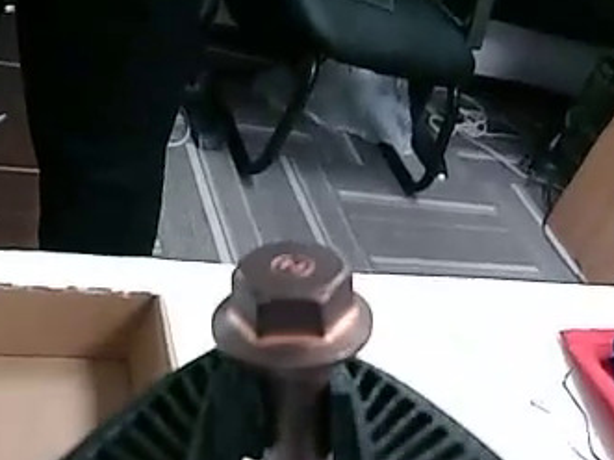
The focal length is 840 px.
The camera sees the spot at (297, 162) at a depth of 187 cm.
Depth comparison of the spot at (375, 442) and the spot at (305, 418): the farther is the spot at (305, 418).
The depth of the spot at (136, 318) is 44 cm.
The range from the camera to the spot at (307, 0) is 165 cm.
